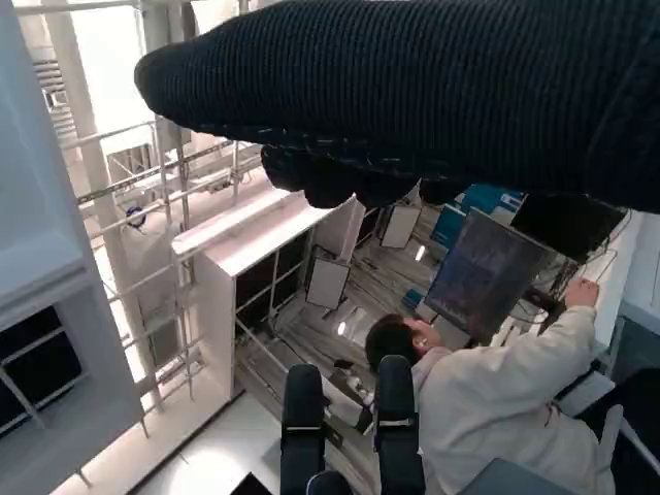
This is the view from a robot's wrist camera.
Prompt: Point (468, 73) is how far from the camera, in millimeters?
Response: 60 millimeters, roughly.

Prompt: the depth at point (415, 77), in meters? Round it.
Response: Somewhere near 0.06 meters.

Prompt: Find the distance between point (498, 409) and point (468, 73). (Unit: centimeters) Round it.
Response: Roughly 97 centimeters in a straight line.

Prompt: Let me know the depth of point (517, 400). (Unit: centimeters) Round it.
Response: The depth is 87 centimeters.

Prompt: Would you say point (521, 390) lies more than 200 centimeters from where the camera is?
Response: no

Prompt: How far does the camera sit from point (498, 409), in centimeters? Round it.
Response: 89 centimeters from the camera.

